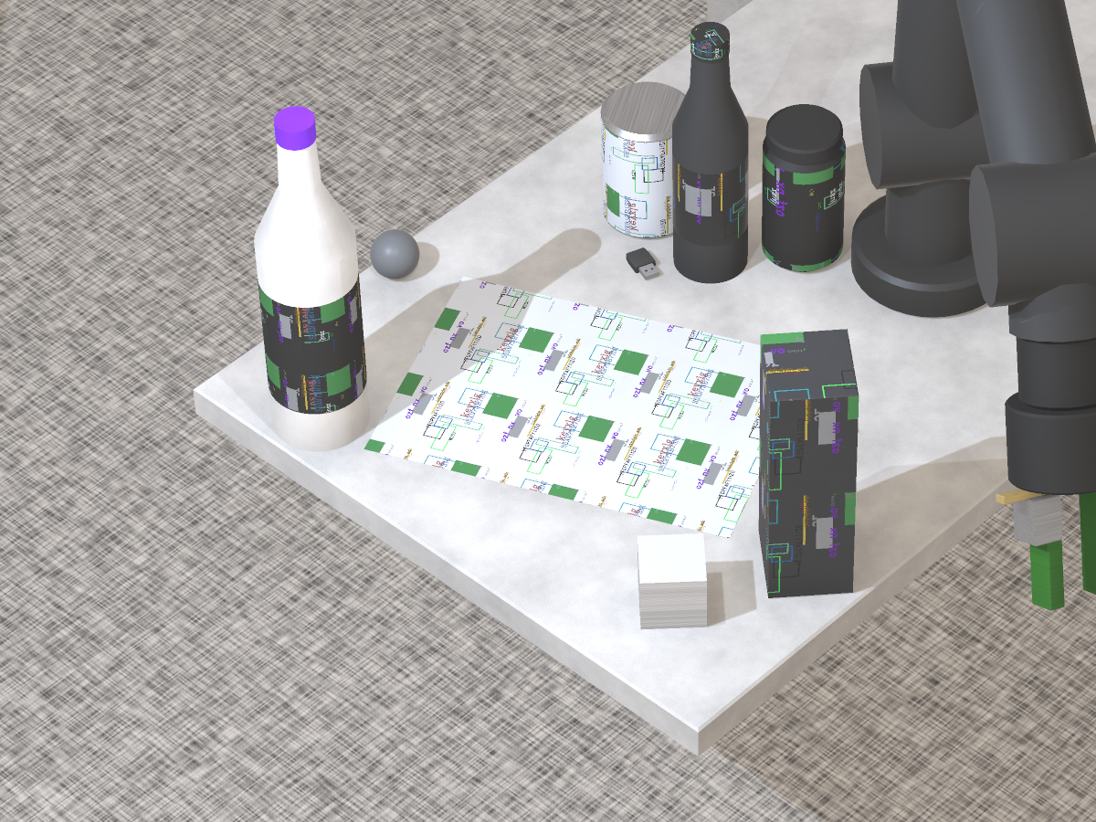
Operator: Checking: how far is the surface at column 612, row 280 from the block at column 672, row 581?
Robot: 39 cm
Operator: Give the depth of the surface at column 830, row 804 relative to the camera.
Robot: 411 cm
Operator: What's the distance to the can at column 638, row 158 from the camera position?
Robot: 342 cm
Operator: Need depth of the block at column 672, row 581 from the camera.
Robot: 314 cm
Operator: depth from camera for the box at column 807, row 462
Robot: 309 cm
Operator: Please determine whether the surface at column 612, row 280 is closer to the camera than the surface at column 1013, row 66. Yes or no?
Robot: No
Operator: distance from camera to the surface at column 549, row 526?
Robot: 325 cm
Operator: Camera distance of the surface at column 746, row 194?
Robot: 341 cm
